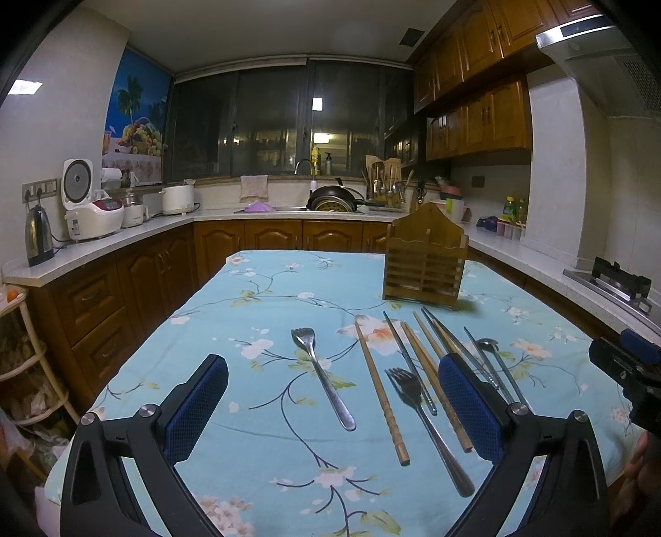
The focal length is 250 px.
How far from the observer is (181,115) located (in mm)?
1700

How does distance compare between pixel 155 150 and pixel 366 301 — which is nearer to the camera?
pixel 366 301

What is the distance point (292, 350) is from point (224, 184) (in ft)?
6.477

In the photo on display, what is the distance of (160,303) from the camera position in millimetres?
1130

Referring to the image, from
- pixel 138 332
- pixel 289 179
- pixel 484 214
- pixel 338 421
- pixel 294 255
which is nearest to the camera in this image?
pixel 338 421

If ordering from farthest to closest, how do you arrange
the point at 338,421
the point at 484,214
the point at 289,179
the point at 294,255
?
the point at 289,179 > the point at 484,214 > the point at 294,255 > the point at 338,421

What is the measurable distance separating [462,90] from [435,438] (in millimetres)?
1735

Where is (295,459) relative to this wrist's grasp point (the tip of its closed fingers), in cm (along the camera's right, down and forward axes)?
(-2.7, 8.8, 1.5)

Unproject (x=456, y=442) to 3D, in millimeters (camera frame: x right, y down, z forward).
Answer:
(95, 125, 155)

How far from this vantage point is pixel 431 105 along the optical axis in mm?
1479

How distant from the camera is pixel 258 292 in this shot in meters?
0.429

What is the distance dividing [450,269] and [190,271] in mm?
1529

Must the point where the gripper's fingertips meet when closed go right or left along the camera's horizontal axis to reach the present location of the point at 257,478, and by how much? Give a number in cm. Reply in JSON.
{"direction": "left", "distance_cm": 5.0}

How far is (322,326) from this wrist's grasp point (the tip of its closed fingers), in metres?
0.203

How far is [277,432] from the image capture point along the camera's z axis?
6.63 inches

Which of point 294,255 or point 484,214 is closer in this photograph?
point 294,255

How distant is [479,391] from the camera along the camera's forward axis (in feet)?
0.241

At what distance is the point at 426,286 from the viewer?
39.7 centimetres

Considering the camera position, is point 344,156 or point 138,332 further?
point 344,156

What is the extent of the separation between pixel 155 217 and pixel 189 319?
164.2cm

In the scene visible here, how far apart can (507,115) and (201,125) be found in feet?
7.656

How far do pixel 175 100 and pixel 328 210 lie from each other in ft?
6.492

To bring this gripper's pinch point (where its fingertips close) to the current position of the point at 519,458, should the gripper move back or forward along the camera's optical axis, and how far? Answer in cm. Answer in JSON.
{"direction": "back", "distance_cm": 8.9}

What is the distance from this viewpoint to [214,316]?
33.6 cm

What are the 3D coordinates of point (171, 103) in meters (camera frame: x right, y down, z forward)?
(-1.539, -1.696, 1.607)

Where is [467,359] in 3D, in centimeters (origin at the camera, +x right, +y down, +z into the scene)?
(15.5, 8.9, 26.0)

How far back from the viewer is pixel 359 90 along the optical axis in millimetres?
1765
